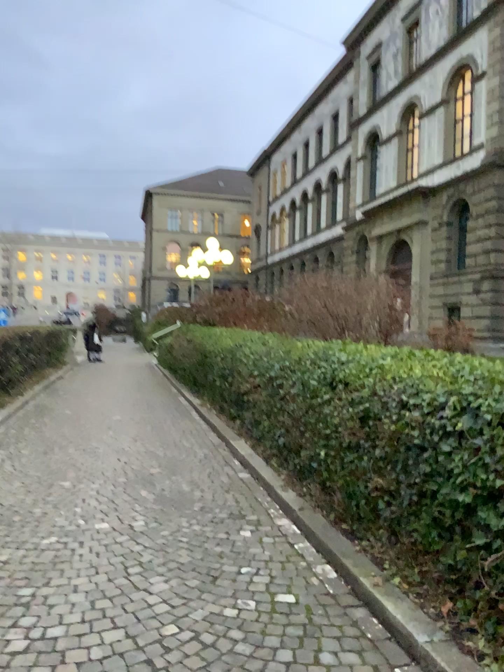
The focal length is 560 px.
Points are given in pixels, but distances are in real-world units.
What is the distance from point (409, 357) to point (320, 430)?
945 mm

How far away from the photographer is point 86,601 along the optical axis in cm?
287

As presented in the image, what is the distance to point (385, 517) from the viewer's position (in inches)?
133

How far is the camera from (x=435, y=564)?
2875 millimetres

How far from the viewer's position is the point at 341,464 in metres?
4.07

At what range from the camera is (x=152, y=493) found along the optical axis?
15.2 feet

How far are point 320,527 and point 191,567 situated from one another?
0.96m

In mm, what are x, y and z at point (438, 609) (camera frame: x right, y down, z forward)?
(896, 1340, 2656)

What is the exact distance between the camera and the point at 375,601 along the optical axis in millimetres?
2854

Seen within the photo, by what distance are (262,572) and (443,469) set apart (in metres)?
1.20

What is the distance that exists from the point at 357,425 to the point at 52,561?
7.08 feet

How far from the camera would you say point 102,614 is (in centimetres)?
275

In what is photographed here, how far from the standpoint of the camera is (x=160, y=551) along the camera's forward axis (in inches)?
137

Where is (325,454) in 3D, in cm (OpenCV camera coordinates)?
(59, 99, 439)

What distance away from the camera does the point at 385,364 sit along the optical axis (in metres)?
4.05

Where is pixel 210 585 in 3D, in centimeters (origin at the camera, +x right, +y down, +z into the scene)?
(-22, 140, 304)
